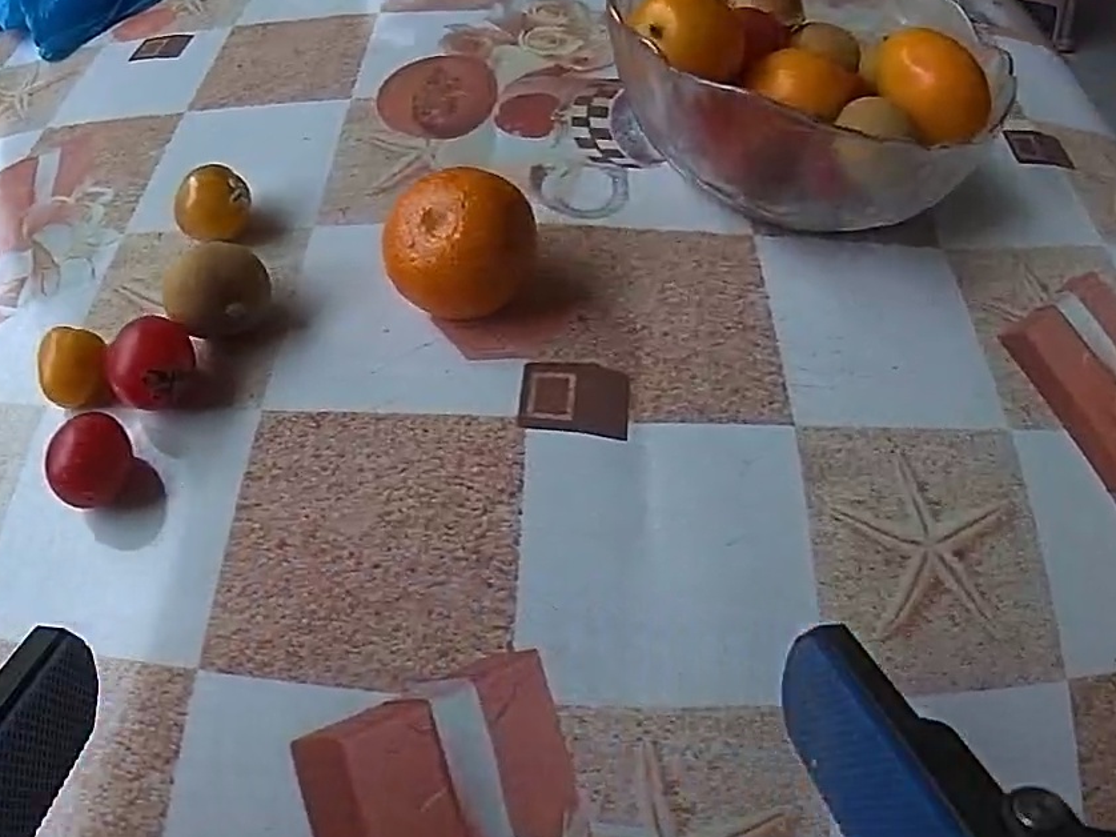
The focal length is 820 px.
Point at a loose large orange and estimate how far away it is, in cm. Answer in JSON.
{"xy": [461, 241], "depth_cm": 18.6}
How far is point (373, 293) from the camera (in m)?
0.217
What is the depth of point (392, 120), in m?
0.264
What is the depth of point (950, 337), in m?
0.190
